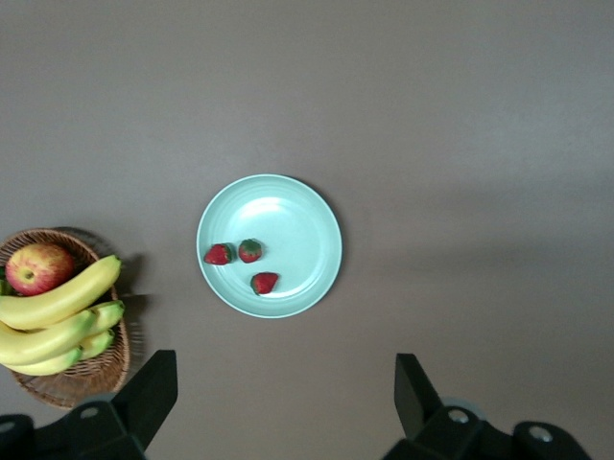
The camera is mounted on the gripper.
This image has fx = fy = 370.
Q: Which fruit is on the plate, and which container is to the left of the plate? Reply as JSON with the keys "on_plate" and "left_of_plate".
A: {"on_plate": "strawberries", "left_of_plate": "wicker basket"}
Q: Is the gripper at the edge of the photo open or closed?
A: Open
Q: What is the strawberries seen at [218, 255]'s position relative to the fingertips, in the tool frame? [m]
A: left by 0.115, up by 0.003, forward by 0.341
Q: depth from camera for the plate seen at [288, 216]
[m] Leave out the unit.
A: 0.517
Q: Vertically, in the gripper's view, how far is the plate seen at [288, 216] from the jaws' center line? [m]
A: up by 0.056
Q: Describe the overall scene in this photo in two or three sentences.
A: A camera looks down on a plain grey-brown surface with a turquoise plate holding a few strawberries. To the left is a woven basket of fruit, including bananas and a red apple. Black gripper parts reach in from the bottom edge.
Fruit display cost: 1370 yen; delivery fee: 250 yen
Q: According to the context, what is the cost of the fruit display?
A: The fruit display costs 1370 yen.
